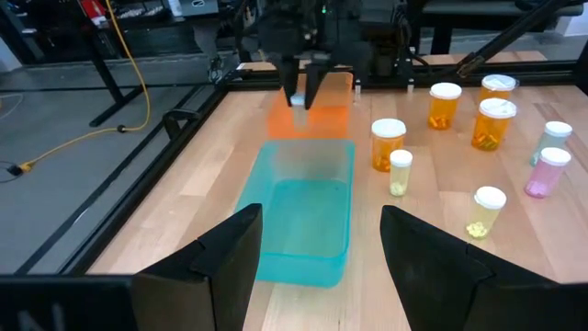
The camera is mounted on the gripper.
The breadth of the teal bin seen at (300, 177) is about 14.4 centimeters.
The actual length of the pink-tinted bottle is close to 6.5 centimeters.
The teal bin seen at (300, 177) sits 44.9 centimeters from the camera.
